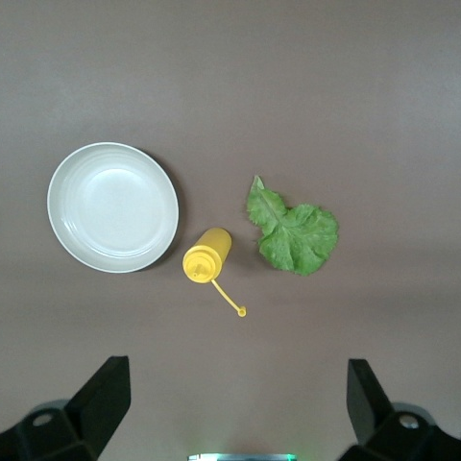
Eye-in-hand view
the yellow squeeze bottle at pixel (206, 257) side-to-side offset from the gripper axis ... 5.8 centimetres left
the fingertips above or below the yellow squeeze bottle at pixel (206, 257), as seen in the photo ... below
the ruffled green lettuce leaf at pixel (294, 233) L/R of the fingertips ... right
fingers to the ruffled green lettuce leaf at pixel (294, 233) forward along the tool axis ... 41.2 centimetres
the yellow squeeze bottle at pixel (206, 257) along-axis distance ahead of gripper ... 28.0 centimetres
